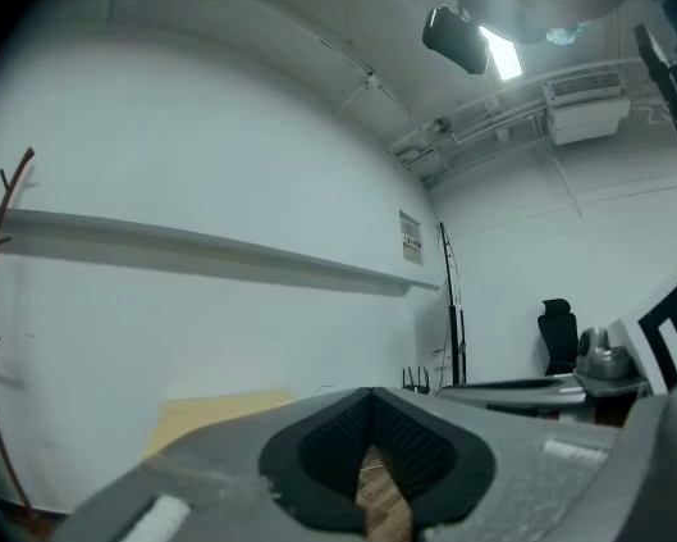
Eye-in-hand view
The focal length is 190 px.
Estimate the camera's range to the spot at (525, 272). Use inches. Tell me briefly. Maybe 58.2 in.
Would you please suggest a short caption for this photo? Gripper's view of a white-walled room
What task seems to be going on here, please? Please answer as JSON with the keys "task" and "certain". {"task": "No clear task is visible; the gripper isn't plainly holding or handling anything, so it may be moving or waiting.", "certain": false}
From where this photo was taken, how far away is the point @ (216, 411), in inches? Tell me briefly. I'd say 23.5 in.
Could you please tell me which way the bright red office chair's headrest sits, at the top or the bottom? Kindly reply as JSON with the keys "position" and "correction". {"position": "top", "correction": "The office chair is black, not bright red."}
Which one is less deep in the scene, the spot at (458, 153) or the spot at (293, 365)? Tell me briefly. The spot at (293, 365) is the nearer one.
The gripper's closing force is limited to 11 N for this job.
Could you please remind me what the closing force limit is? 11 N
